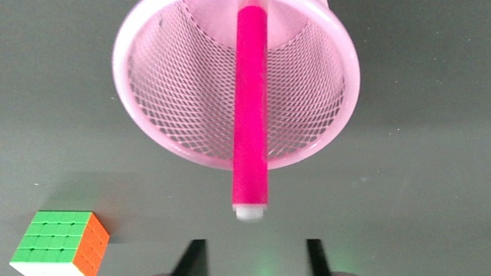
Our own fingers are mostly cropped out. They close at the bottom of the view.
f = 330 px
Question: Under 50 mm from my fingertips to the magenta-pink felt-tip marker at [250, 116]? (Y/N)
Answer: N.

